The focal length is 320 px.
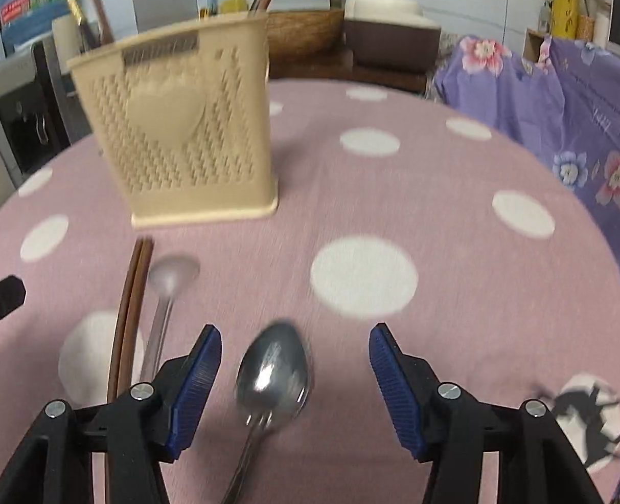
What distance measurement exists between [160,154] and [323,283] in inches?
5.87

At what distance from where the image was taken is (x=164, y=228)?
0.808 ft

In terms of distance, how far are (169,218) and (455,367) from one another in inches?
9.45

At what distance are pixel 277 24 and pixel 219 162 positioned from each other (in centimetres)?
63.2

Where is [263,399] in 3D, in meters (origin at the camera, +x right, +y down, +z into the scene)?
(-0.021, 0.070, 0.137)

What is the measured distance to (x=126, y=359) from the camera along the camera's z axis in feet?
0.514

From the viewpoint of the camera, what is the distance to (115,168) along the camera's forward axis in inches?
8.12

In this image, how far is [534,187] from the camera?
288 millimetres

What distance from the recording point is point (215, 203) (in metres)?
0.242

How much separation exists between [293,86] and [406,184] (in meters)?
0.365

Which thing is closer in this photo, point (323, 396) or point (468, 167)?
point (323, 396)

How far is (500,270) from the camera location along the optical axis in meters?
0.206

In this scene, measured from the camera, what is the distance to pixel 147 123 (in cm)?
18.3

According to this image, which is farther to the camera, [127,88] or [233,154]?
[233,154]

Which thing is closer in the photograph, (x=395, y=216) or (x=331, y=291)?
(x=331, y=291)

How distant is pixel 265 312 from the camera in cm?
18.8

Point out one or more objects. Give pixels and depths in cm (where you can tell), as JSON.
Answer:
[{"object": "clear plastic spoon", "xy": [169, 283]}, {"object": "cream perforated utensil holder", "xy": [187, 124], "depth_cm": 18.8}, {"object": "metal spoon", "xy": [274, 380], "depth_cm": 13.9}, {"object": "purple floral cloth", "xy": [601, 134]}]

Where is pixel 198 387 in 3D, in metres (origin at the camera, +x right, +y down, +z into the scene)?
(-0.034, 0.042, 0.086)
